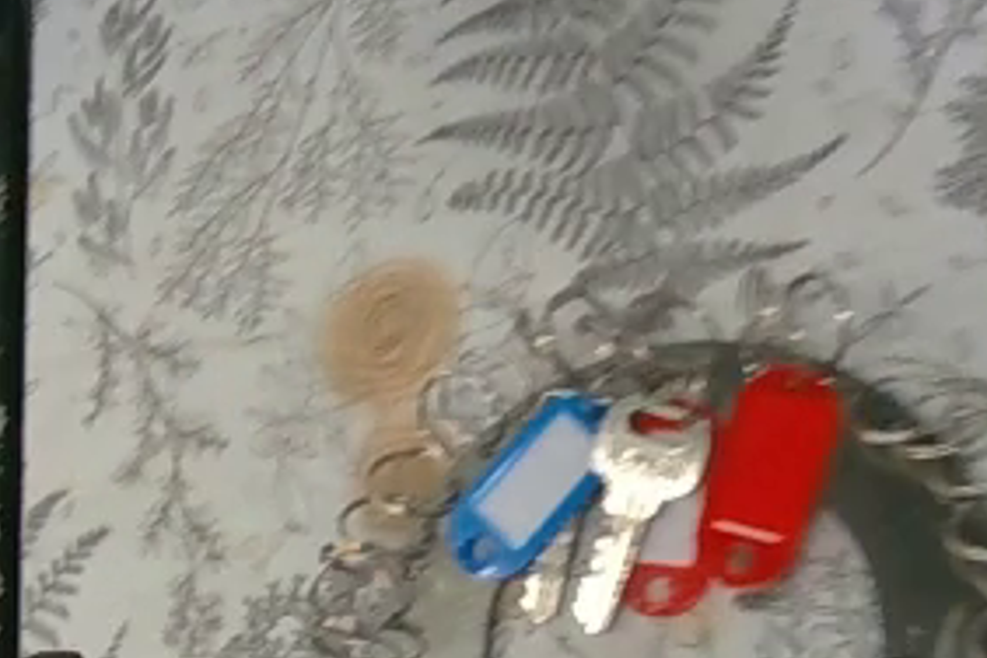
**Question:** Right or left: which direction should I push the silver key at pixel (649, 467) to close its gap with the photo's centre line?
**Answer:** Left

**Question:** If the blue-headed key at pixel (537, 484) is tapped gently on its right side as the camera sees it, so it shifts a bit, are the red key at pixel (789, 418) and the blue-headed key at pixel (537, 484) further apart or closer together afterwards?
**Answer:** Further apart

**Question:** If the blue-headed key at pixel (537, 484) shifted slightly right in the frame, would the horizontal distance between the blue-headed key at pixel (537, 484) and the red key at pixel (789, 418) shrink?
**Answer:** Yes

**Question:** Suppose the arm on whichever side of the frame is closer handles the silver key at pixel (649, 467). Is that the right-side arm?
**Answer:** Yes

